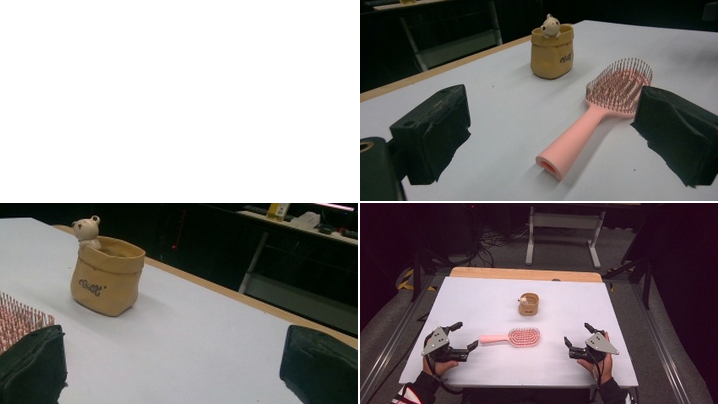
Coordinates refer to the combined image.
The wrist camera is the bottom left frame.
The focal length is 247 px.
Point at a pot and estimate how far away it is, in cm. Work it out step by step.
Position in the image: (105, 278)
Edges: (75, 265), (141, 267)
Size in the image = sqrt((141 - 75)^2 + (267 - 265)^2) = 66 px
True size: about 7.7 cm
Depth = focal length * true size / size in the image = 247 * 7.7 / 66 = 28.8 cm
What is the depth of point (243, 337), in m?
0.33
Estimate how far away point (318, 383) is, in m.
0.07
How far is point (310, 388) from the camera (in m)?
0.08
